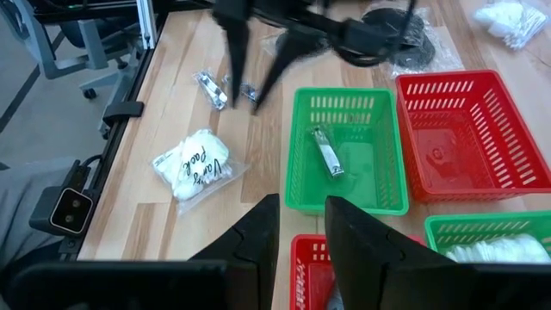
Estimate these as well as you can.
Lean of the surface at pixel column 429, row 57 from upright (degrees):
80
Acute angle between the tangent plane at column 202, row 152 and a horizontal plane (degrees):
4
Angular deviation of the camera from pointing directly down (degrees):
31
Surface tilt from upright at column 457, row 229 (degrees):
14
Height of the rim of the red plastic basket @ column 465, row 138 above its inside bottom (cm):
5.8
